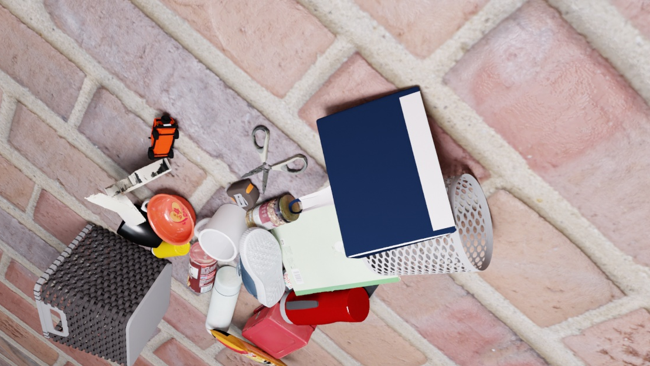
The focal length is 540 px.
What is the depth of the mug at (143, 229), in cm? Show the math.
Edges: (123, 221), (155, 247)
Physical size across the line of sight ≈ 10.0 cm
Apparent size = √((155 − 123)² + (247 − 221)²) = 41 px
Depth = focal length × physical size / apparent size = 540 × 10.0 / 41 = 131.7 cm
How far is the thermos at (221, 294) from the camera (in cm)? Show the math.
Edges: (227, 266), (209, 332)
Physical size across the line of sight ≈ 17.4 cm
Apparent size = √((227 − 209)² + (332 − 266)²) = 68 px
Depth = focal length × physical size / apparent size = 540 × 17.4 / 68 = 138.2 cm
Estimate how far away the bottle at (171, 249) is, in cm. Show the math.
Edges: (151, 249), (189, 249)
Physical size across the line of sight ≈ 9.3 cm
Apparent size = 189 − 151 = 38 px
Depth = focal length × physical size / apparent size = 540 × 9.3 / 38 = 132.2 cm
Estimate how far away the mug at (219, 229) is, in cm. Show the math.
Edges: (238, 205), (212, 258)
Physical size across the line of sight ≈ 12.8 cm
Apparent size = √((238 − 212)² + (258 − 205)²) = 59 px
Depth = focal length × physical size / apparent size = 540 × 12.8 / 59 = 117.2 cm
